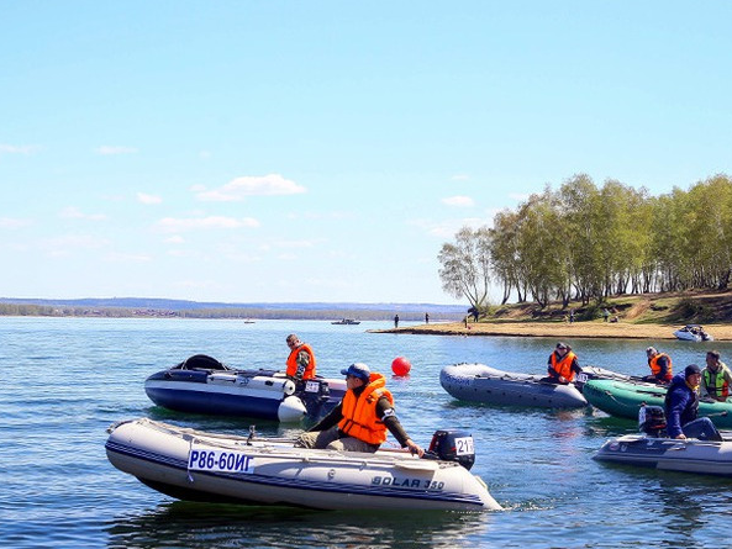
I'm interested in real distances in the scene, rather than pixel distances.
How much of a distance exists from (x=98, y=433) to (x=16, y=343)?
169 feet

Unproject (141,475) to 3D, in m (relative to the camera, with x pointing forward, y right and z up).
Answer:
(14.39, -3.27, -2.93)

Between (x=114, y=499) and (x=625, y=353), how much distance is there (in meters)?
45.5

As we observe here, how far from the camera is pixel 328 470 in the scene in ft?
45.3

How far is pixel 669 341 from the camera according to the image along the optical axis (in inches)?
2737

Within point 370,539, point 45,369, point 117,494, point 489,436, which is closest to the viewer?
point 370,539

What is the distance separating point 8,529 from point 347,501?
14.9 feet

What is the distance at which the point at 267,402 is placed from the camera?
958 inches

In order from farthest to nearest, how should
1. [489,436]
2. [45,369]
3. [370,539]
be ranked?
[45,369], [489,436], [370,539]

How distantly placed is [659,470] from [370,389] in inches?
255

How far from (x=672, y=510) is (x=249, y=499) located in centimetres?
638

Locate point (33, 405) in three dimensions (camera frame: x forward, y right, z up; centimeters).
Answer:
(2857, -954, -377)

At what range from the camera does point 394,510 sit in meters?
14.0

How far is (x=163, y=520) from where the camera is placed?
13.9 m

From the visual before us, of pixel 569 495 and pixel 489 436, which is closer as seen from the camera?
pixel 569 495

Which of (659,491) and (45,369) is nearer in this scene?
(659,491)

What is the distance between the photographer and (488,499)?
47.3 ft

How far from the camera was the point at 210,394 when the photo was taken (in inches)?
1001

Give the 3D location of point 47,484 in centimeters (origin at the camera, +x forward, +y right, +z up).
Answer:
(1638, -525, -347)

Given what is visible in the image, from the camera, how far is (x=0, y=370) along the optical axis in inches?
1668

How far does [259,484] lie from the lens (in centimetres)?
1384

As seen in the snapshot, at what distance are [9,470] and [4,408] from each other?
418 inches
